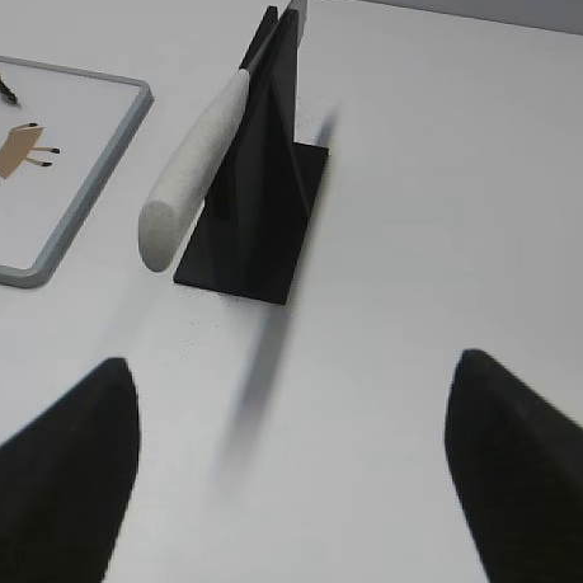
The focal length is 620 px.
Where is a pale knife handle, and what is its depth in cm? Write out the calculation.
Pixel: (178, 193)
Opposite edges: (172, 156), (212, 177)
Span in the image = √((212 - 172)² + (177 - 156)²) = 45 px
Physical span ≈ 2.0 cm
Distance from the camera = focal length × physical span / span in the image = 620 × 2.0 / 45 = 27.6 cm
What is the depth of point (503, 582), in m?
0.10
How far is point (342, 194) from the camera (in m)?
0.48
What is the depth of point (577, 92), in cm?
56.7
